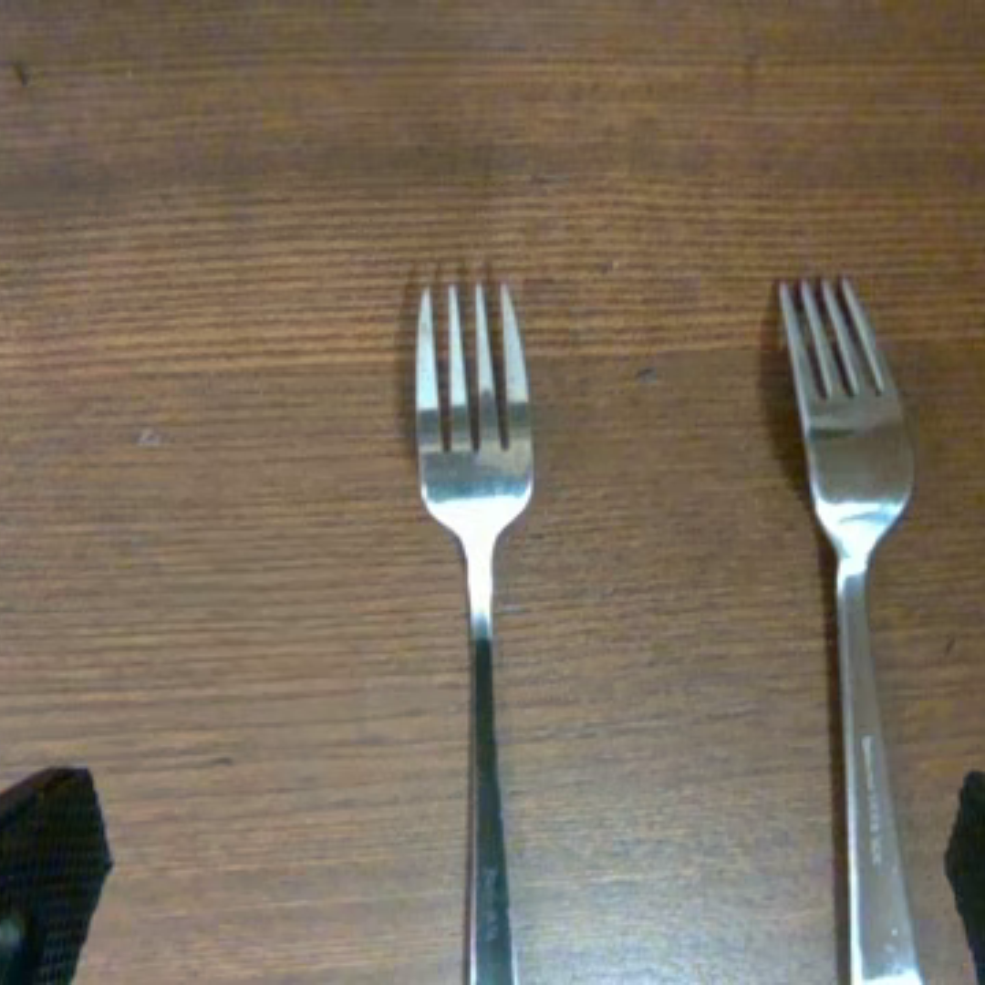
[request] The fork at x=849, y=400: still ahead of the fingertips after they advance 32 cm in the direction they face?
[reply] no
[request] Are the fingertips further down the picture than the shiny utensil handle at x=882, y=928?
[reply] no
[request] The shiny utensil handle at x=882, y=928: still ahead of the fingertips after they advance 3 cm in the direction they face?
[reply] yes
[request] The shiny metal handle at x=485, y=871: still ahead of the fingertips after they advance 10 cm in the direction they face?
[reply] no
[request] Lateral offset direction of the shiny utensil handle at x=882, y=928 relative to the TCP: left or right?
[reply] right
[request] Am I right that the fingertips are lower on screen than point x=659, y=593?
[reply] yes
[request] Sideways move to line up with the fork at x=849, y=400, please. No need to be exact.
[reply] right 3 in
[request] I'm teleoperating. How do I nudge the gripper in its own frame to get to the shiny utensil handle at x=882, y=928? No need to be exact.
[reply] right 4 in, down 5 in and forward 3 in
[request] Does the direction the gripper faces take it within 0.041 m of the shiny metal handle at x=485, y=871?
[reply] no
